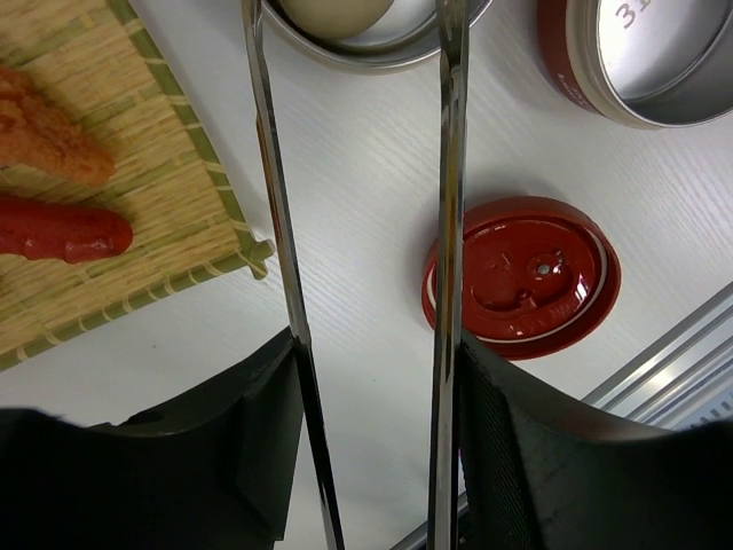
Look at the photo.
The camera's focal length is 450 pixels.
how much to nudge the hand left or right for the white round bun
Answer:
0.020 m to the left.
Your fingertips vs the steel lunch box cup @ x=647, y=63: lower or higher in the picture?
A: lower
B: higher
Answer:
A: lower
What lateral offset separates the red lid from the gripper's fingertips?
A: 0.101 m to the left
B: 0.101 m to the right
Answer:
B: 0.101 m to the right
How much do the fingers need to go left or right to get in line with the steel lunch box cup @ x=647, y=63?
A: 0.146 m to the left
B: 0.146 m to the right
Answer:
B: 0.146 m to the right
